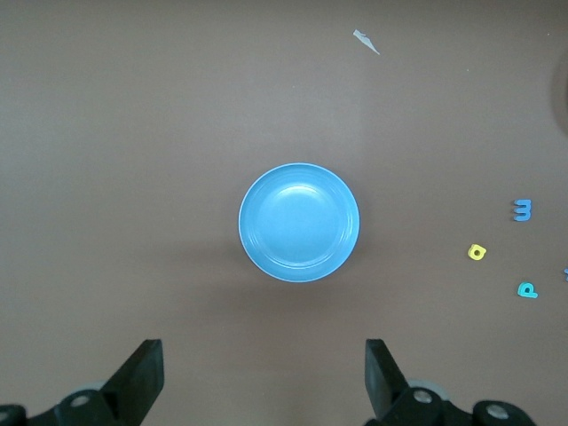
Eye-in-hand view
**is the blue plate over 50 centimetres wide
Write 1 for yes and 0 for no.**
0

**Depth estimate for the blue plate, please. Report lengths in cm.**
57.8

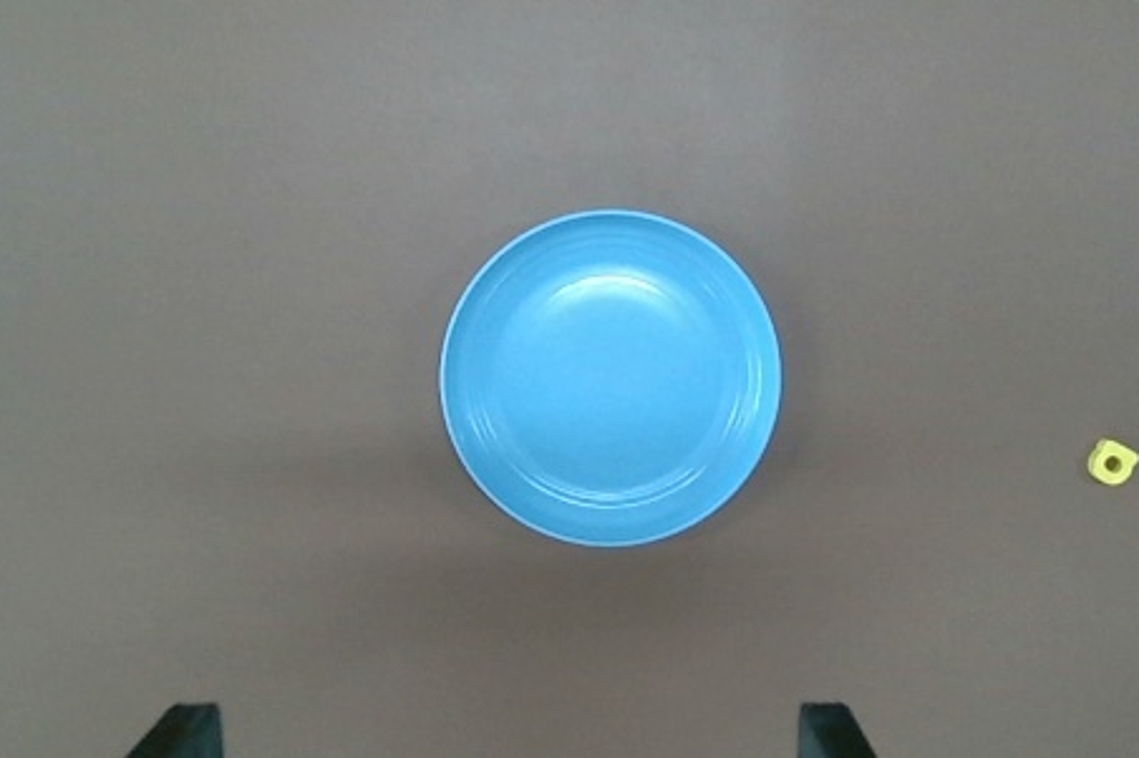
**Depth estimate for the blue plate, please. Report lengths in cm.**
58.3

